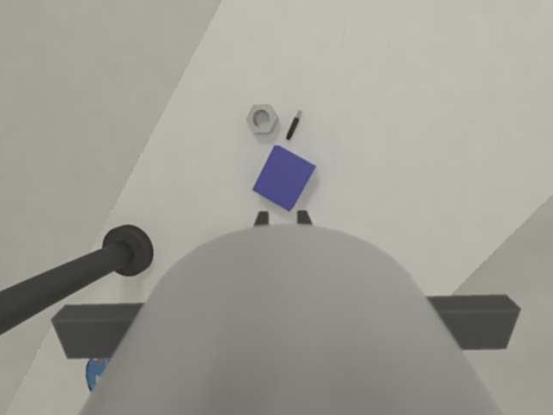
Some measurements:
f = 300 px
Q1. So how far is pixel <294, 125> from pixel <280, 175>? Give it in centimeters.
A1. 7.3

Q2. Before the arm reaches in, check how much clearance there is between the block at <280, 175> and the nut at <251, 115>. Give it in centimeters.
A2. 2.0

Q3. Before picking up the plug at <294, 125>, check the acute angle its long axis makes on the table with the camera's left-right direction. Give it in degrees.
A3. 65

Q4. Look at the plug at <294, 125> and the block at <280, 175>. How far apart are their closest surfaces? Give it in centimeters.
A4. 1.3

